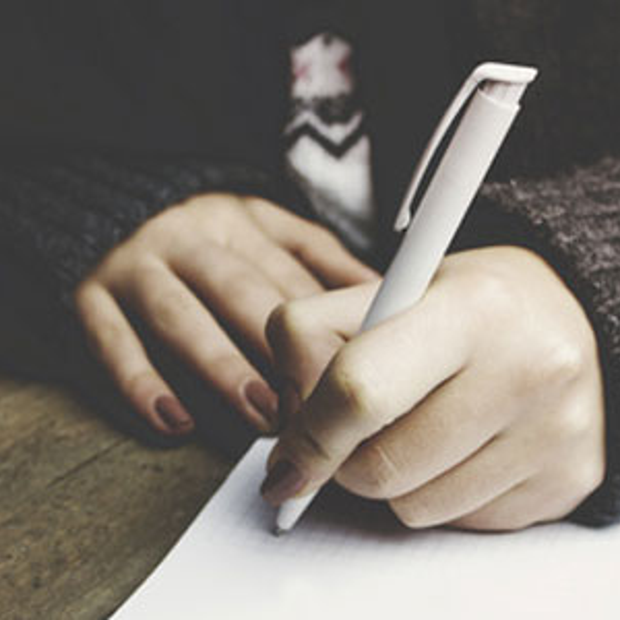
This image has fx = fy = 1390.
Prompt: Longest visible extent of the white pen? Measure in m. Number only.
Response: 0.13

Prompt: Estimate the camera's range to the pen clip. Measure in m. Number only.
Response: 0.36

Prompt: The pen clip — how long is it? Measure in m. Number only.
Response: 0.05

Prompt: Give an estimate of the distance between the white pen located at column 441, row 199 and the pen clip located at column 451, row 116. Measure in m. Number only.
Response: 0.02

